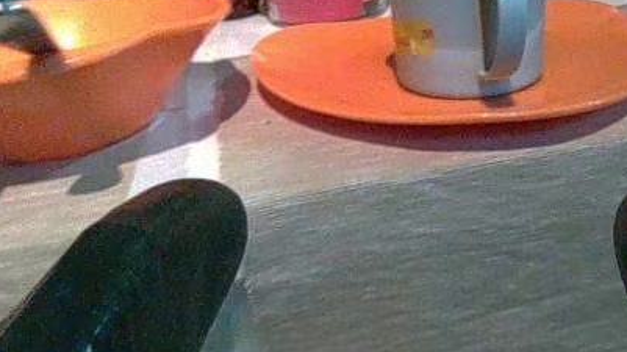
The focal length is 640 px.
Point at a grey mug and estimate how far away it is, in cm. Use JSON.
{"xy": [466, 5], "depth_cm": 28.5}
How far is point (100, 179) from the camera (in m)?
0.272
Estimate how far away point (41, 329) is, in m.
0.062
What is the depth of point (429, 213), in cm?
26.1
